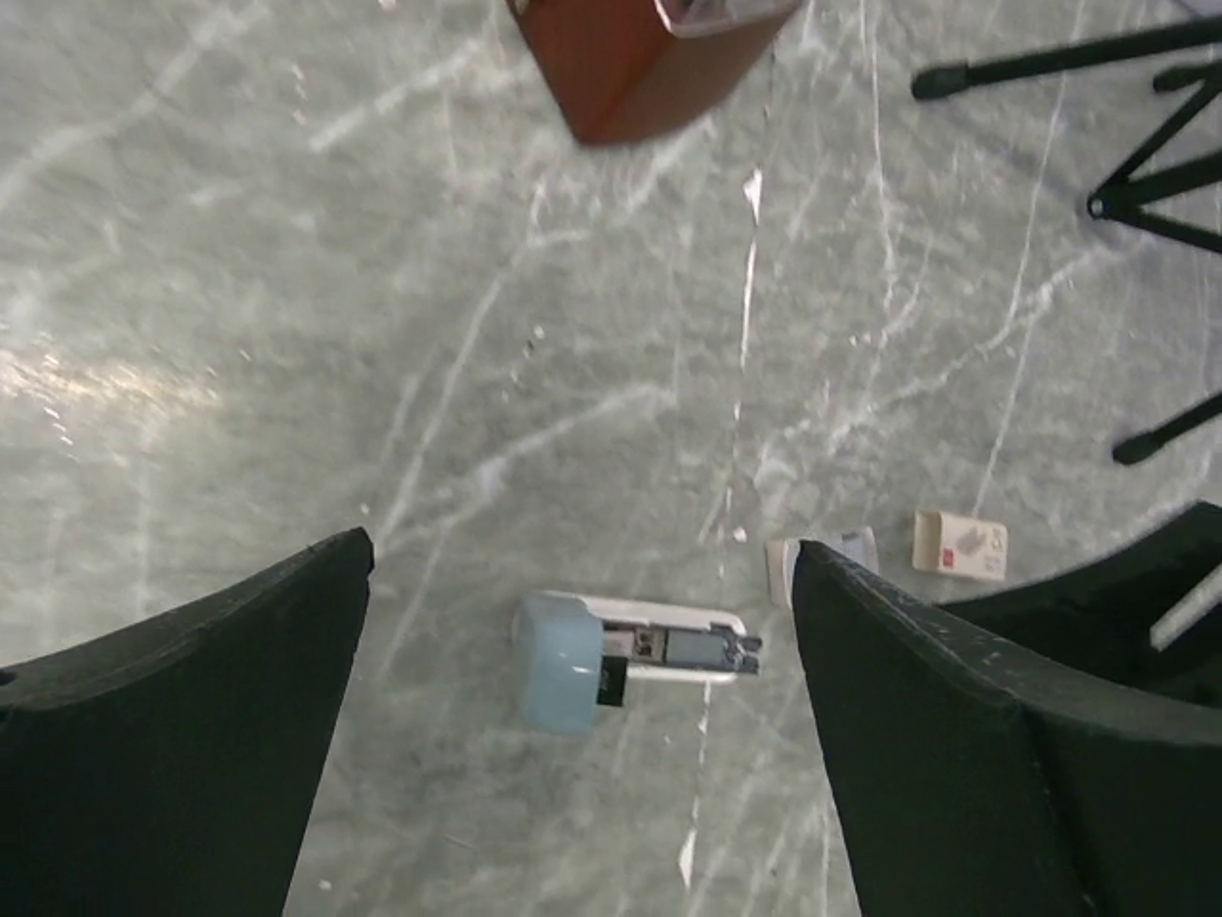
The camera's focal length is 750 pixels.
Question: For a two-finger grasp, how wide is the cream-tan staple box at (951, 545) (centimetres)? Number only.
Answer: 3.1

Question: The cream-tan staple box at (951, 545) is how far from the camera (centimetres)? Number only.
Answer: 38.3

